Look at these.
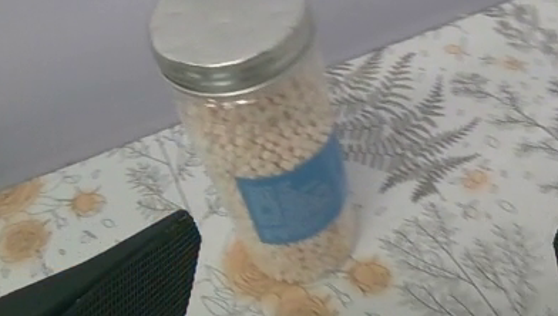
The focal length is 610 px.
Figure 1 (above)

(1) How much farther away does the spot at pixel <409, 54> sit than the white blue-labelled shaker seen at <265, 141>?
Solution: About 170 mm further away.
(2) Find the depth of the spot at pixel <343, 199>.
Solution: Looks like 287 mm.
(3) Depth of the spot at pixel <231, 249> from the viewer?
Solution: The depth is 336 mm.
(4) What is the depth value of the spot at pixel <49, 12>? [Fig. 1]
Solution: The spot at pixel <49, 12> sits about 376 mm away.
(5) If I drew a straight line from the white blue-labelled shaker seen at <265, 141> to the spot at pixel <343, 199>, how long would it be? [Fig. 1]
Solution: About 71 mm, straight-line.
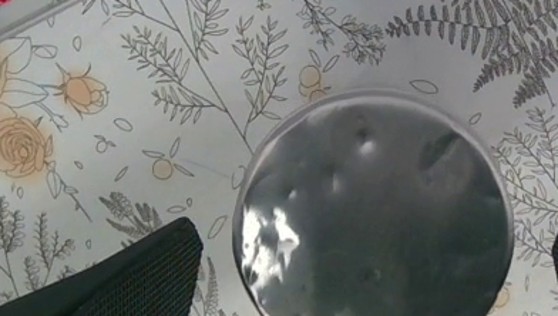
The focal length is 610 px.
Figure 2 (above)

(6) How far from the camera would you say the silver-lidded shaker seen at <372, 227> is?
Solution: The silver-lidded shaker seen at <372, 227> sits about 118 mm away.
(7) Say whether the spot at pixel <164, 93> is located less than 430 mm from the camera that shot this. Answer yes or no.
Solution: yes
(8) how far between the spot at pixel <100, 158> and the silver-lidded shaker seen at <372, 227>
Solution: Straight line: 194 mm.
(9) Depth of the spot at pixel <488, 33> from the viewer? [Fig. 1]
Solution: Estimated at 399 mm.
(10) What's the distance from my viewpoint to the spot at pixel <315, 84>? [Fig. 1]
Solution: Depth: 228 mm.
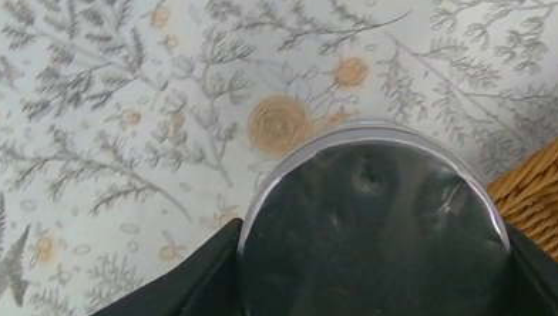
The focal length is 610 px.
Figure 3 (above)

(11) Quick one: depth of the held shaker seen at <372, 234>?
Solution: 119 mm from the camera.
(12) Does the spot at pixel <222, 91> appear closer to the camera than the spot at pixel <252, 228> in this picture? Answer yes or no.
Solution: no
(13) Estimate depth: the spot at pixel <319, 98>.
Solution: Its depth is about 384 mm.
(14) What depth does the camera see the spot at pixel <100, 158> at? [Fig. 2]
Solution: 287 mm.
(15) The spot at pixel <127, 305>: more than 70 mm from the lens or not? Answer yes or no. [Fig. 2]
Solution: yes
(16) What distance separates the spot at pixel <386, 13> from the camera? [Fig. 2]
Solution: Estimated at 258 mm.
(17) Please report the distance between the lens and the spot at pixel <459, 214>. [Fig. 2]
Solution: I'd estimate 115 mm.
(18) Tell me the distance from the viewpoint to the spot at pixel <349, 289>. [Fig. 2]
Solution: About 121 mm.
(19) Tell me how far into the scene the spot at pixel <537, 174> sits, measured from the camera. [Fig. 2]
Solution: I'd estimate 255 mm.
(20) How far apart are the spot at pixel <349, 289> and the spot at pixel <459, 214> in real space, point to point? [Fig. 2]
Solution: My estimate is 26 mm.
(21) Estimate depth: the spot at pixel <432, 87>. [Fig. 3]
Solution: Depth: 370 mm.
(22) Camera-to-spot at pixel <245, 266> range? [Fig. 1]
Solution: That's 328 mm.
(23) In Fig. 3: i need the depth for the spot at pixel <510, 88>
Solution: Close to 360 mm.
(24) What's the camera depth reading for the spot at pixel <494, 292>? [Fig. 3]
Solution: The spot at pixel <494, 292> sits about 117 mm away.
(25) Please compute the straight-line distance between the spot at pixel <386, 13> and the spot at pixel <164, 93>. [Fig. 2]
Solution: 102 mm or so.
